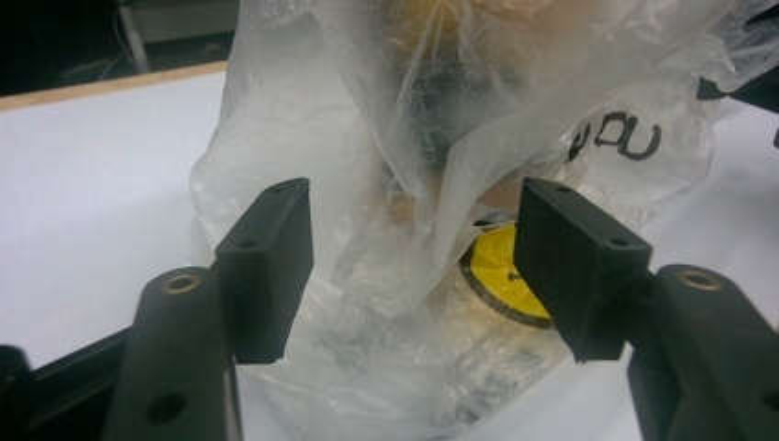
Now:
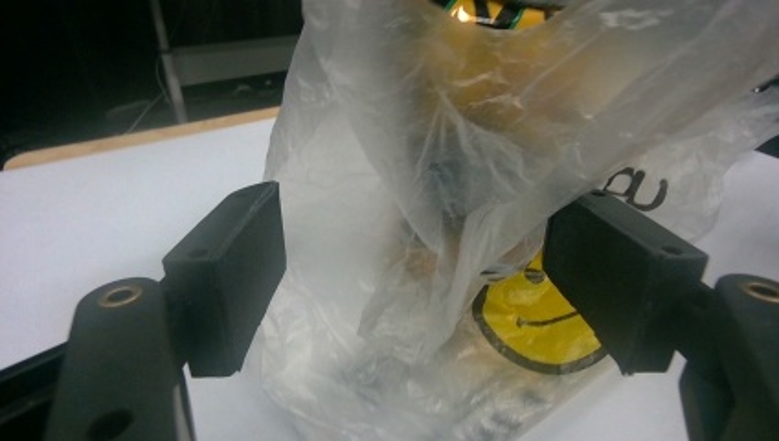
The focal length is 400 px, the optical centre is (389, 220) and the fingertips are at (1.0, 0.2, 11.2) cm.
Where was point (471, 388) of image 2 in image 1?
[462, 346]
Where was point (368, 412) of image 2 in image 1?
[349, 375]
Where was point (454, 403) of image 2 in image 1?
[445, 362]
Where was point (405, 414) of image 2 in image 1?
[390, 373]
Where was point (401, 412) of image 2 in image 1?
[386, 372]
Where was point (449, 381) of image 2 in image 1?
[438, 337]
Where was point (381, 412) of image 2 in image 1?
[364, 374]
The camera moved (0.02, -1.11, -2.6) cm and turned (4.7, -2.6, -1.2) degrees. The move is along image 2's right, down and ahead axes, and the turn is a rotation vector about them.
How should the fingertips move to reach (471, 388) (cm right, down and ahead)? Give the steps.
Same point in image 1: (462, 346)
Lens distortion: small
With the camera's turn undone = (462, 346) rotated by (-4.7, 2.6, 1.2) degrees = (480, 386)
Disparity in x = 480 - 471 = 9 px, too small to triangulate
Depth by eye: about 22.4 cm
Right of the camera = (x - centre x) * depth / focal length = (471 - 389) * 22.4 / 400 = 4.6 cm
Down from the camera = (y - centre y) * depth / focal length = (388 - 220) * 22.4 / 400 = 9.4 cm
From the fingertips = (right, down, depth) - fingertips = (4.6, 9.4, 22.4) - (1.0, 0.2, 11.2) = (3.6, 9.2, 11.2) cm
Would closing now pinch that exact spot? no
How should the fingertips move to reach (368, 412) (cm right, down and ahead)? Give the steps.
Same point in image 1: (349, 375)
Lens distortion: small
With the camera's turn undone = (349, 375) rotated by (-4.7, 2.6, 1.2) degrees = (362, 413)
Disparity in x = 362 - 368 = -6 px, too small to triangulate
Depth by eye: about 21.0 cm
Right of the camera = (x - centre x) * depth / focal length = (368 - 389) * 21.0 / 400 = -1.1 cm
Down from the camera = (y - centre y) * depth / focal length = (412 - 220) * 21.0 / 400 = 10.1 cm
From the fingertips = (right, down, depth) - fingertips = (-1.1, 10.1, 21.0) - (1.0, 0.2, 11.2) = (-2.1, 9.9, 9.8) cm
Would closing now pinch that exact spot? no
